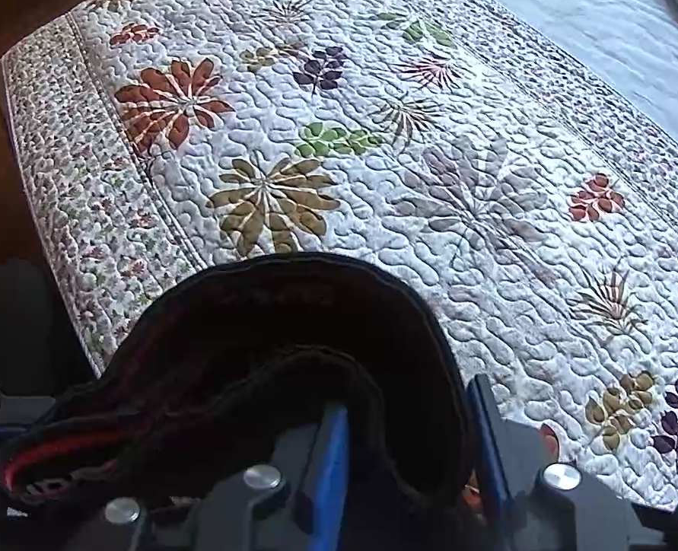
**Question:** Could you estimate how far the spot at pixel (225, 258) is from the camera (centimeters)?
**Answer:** 47.6 centimeters

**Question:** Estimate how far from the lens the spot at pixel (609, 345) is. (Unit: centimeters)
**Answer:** 41.5 centimeters

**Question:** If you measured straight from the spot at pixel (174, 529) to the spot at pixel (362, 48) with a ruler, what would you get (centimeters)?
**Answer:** 65.7 centimeters

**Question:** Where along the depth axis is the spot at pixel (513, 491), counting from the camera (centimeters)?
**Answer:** 7.4 centimeters

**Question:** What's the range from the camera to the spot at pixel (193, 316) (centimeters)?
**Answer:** 11.8 centimeters

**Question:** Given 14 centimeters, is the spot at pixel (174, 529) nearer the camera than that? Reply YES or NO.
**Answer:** YES

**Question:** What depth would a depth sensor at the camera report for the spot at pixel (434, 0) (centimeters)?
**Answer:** 68.8 centimeters

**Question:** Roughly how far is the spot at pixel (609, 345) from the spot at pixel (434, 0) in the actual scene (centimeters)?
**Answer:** 62.1 centimeters

